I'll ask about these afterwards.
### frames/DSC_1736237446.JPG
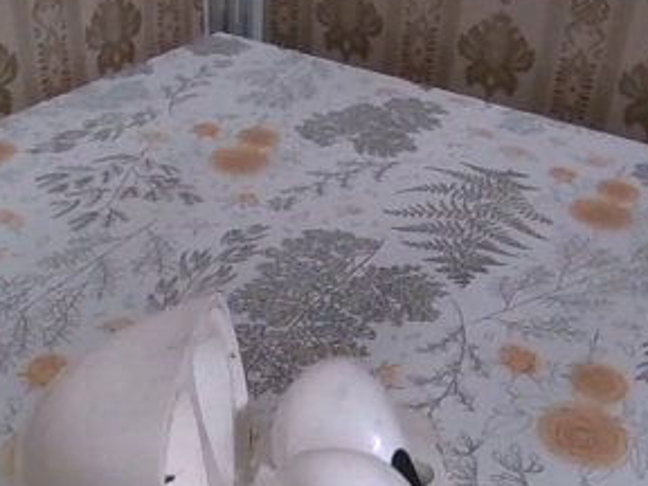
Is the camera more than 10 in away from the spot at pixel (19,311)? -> Yes.
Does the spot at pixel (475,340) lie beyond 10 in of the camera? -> Yes.
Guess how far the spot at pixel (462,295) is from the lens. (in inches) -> 18.5 in.
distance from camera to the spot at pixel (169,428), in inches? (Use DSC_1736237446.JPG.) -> 2.5 in.
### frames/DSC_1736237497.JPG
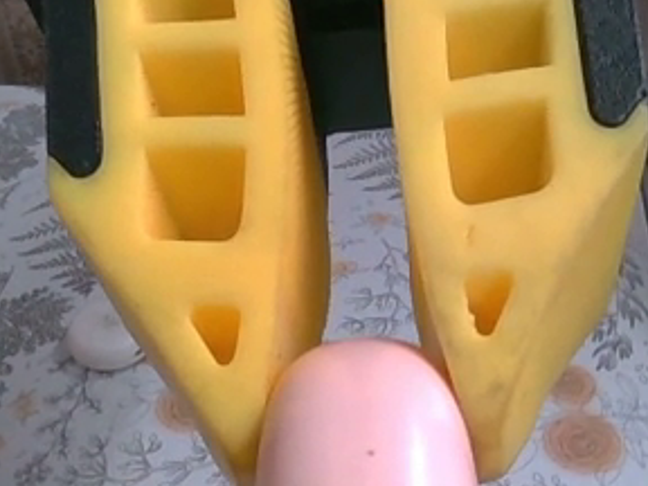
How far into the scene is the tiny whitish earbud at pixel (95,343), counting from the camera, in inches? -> 19.2 in.
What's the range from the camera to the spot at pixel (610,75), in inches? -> 3.5 in.
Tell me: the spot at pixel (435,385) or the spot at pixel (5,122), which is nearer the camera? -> The spot at pixel (435,385).
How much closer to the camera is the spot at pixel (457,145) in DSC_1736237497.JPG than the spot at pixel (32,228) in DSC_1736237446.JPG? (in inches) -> 16.1 in.
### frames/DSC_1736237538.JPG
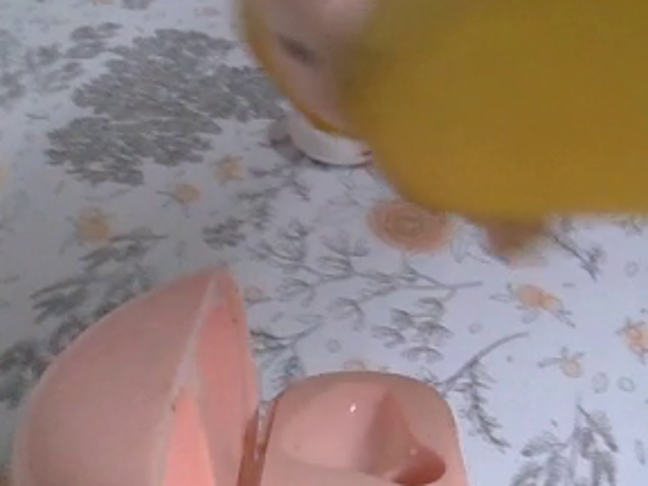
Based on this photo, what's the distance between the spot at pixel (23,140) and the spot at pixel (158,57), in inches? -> 4.1 in.
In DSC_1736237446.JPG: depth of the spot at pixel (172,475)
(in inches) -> 2.5 in.
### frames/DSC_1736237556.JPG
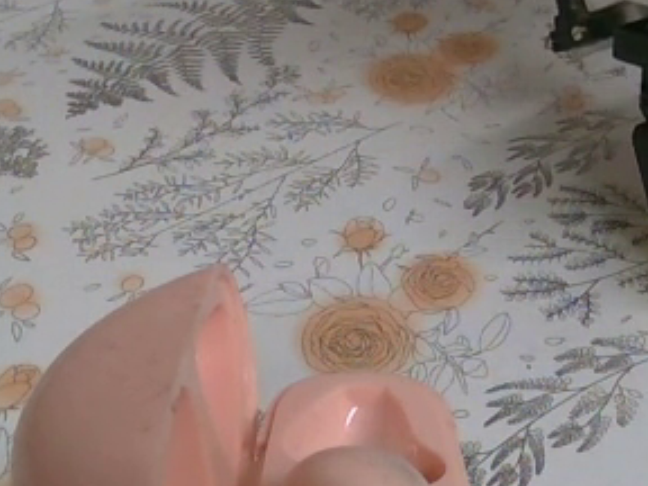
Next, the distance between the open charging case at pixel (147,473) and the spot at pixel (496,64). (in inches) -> 16.1 in.
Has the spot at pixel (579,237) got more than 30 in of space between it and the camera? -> No.
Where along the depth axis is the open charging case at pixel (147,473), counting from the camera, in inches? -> 2.4 in.
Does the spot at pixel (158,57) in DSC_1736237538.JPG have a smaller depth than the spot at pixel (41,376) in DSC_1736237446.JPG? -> No.
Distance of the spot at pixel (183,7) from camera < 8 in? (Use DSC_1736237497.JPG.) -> Yes.
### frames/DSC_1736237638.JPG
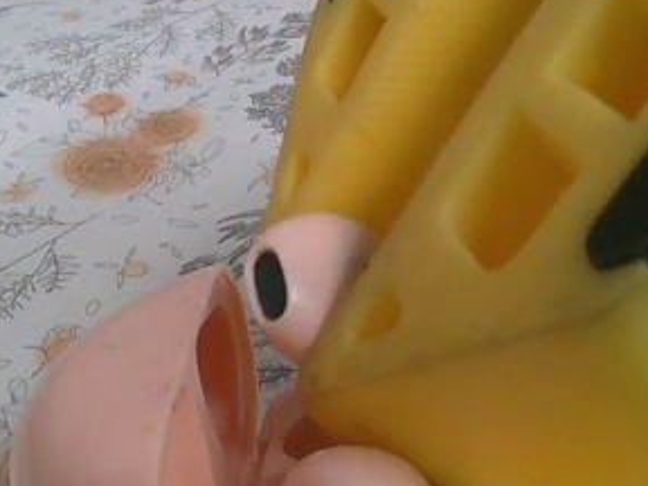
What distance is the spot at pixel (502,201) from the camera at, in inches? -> 2.5 in.
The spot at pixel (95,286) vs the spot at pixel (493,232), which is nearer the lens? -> The spot at pixel (493,232).
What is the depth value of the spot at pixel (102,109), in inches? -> 17.5 in.
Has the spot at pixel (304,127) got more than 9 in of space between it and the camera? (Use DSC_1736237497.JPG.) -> No.
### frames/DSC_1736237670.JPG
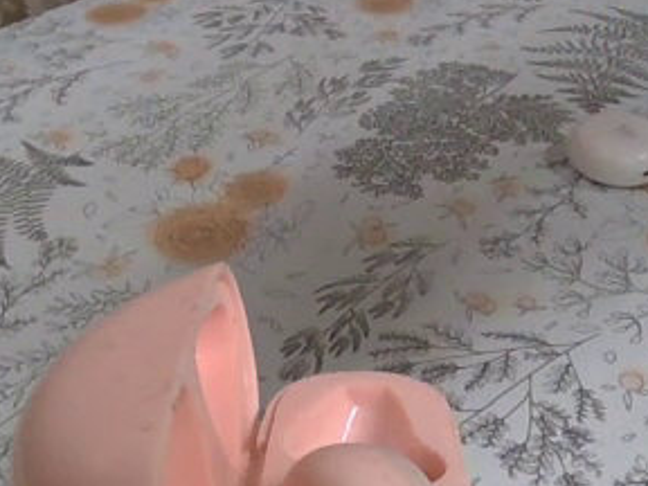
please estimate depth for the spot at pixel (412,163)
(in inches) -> 17.4 in.
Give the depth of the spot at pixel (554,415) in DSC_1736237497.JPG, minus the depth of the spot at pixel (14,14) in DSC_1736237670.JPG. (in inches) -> -6.5 in.
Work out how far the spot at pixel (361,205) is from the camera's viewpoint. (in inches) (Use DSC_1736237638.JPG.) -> 3.4 in.
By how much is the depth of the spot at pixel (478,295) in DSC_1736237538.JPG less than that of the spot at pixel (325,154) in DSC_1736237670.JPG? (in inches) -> 3.0 in.
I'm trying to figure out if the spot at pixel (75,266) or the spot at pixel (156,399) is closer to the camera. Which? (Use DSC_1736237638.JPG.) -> The spot at pixel (156,399).
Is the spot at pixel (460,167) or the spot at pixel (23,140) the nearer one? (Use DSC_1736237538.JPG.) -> The spot at pixel (460,167).
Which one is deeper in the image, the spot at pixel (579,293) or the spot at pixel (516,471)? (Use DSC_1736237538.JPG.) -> The spot at pixel (579,293).
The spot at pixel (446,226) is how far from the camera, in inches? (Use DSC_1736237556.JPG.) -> 13.9 in.
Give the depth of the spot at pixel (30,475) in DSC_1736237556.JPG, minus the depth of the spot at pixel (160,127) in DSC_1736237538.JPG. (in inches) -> -14.9 in.
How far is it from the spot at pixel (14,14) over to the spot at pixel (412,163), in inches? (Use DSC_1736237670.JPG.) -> 12.9 in.
